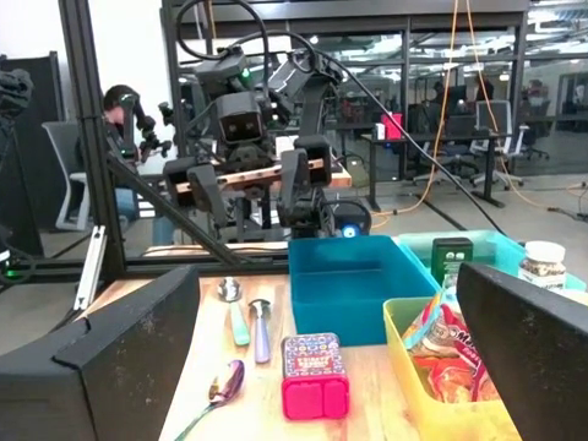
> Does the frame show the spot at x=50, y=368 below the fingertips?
yes
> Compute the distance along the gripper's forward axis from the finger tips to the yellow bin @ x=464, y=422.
approx. 5.7 inches
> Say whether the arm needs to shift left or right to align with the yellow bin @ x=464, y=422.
right
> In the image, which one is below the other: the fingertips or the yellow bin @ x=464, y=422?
the yellow bin @ x=464, y=422
